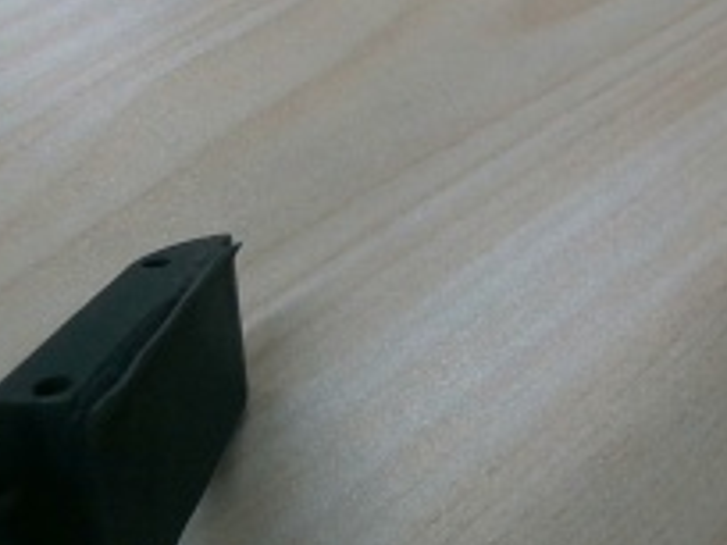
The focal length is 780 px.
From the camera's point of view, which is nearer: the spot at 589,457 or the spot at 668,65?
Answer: spot at 589,457
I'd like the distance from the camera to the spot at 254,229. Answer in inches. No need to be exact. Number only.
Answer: 5
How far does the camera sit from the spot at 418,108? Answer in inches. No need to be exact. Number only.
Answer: 5
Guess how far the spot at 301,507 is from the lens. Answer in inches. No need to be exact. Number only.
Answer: 4
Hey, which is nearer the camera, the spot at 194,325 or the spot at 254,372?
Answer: spot at 194,325
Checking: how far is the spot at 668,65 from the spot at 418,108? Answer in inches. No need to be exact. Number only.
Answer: 2
